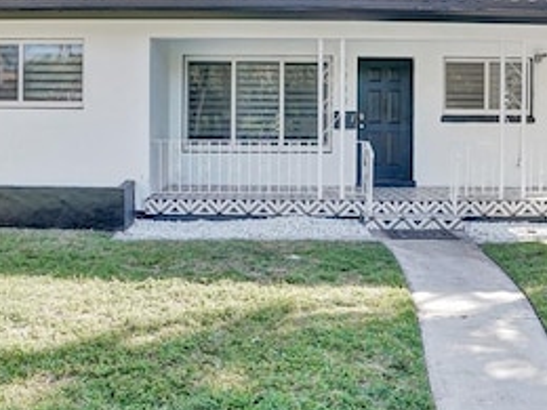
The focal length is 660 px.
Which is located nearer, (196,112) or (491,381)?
(491,381)

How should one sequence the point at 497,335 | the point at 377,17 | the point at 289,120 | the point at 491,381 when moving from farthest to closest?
the point at 289,120, the point at 377,17, the point at 497,335, the point at 491,381

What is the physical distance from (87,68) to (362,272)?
526 centimetres

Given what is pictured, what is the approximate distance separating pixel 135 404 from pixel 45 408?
0.51 metres

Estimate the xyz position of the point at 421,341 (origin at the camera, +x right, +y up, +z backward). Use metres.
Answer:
(1.10, -0.99, -5.10)

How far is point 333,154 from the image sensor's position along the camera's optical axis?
11442 millimetres

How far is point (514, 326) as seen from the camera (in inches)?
217

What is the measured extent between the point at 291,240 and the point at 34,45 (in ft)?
16.0

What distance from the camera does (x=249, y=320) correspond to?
17.8ft

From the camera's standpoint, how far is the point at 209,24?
30.0 feet

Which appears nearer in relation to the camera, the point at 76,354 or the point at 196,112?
the point at 76,354

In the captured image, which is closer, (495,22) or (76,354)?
(76,354)

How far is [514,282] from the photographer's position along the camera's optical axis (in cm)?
676

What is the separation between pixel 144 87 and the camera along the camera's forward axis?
958cm

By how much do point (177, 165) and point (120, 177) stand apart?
5.08ft

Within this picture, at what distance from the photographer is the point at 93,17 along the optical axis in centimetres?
905

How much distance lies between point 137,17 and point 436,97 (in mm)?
5480

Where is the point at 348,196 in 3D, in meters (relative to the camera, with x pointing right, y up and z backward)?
(1.17, 0.17, -10.49)

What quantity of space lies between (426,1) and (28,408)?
7.20 metres

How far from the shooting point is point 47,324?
17.5ft

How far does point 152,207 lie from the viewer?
32.1 ft

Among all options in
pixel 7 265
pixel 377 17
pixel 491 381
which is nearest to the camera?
pixel 491 381

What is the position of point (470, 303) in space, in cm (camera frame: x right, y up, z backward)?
(174, -85, -606)
